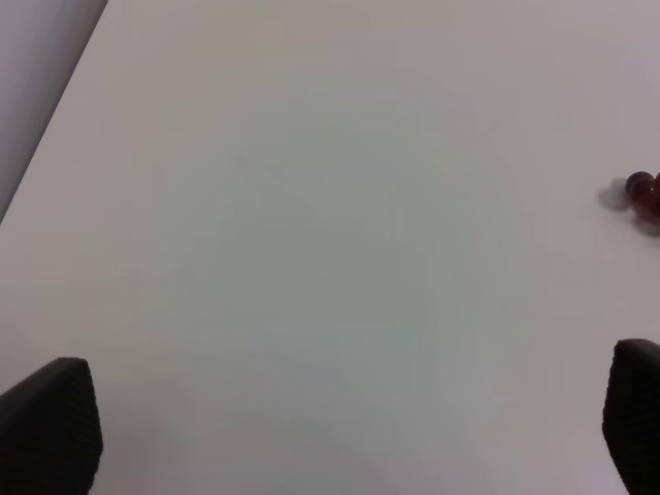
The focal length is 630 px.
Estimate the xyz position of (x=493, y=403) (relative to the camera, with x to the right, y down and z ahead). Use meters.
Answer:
(0.093, 0.090, 0.368)

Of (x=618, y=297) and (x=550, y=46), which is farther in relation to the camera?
(x=550, y=46)

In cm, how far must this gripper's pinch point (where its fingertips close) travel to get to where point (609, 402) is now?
4.9

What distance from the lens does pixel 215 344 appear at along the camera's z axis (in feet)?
1.274

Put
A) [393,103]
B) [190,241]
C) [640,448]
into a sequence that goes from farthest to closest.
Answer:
[393,103]
[190,241]
[640,448]

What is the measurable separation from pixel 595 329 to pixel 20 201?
1.296 ft

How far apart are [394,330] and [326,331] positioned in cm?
4.3

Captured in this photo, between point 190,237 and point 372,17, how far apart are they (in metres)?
0.265

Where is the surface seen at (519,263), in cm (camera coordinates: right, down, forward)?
(12.3, 1.0, 41.8)

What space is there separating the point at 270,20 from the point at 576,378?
0.382 metres

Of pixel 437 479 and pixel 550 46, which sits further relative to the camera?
pixel 550 46

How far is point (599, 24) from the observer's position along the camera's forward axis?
54.4cm

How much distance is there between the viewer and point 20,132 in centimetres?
50.0

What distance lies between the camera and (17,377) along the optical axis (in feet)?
1.239

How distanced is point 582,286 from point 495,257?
2.24 inches

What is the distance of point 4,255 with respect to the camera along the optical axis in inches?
16.66

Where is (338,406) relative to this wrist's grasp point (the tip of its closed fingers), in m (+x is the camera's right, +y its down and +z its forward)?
(0.000, 0.064, 0.247)

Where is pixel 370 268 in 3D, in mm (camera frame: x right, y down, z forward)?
(25, 13, 417)

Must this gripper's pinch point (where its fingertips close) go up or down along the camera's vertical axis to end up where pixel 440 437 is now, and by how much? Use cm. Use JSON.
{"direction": "down", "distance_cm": 7.9}

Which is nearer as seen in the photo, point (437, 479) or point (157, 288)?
point (437, 479)

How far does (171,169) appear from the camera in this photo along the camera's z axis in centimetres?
46.2

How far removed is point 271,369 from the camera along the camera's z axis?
1.246 ft

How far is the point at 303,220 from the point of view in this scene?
0.437 metres

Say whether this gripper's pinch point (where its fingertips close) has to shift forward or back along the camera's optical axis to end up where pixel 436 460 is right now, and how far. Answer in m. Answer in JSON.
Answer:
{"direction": "forward", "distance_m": 0.231}

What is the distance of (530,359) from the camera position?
38.3cm

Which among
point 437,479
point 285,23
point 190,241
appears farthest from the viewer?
point 285,23
